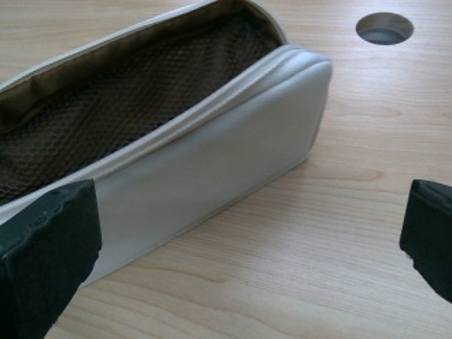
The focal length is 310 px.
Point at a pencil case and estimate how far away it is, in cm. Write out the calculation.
Position in the image: (100, 113)
Endpoints: (68, 53), (166, 241)
Span in the image = √((166 − 68)² + (241 − 53)²) = 212 px
True span ≈ 12.1 cm
Depth = focal length × true span ÷ span in the image = 310 × 12.1 ÷ 212 = 17.7 cm
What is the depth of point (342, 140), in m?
0.228
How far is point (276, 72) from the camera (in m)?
0.130
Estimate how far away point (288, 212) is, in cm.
20.5
